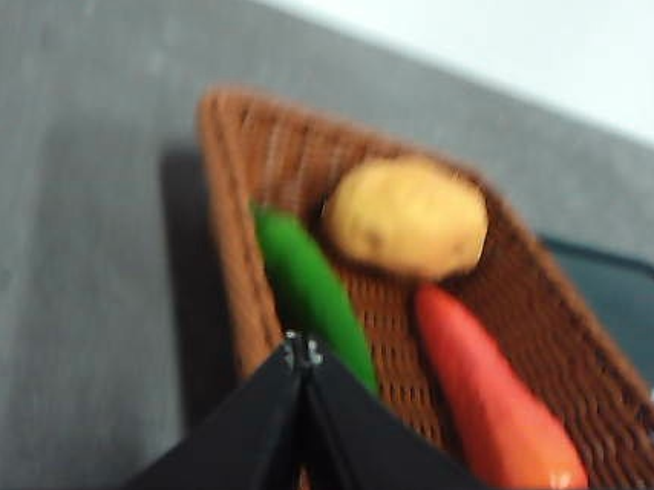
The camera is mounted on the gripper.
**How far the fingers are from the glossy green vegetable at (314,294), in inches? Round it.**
Around 6 in

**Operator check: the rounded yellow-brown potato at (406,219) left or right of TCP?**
Right

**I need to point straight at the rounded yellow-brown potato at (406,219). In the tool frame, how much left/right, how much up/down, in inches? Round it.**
Right: 2 in, then down: 2 in

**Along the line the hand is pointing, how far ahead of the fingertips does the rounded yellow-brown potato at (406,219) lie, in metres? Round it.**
Around 0.21 m

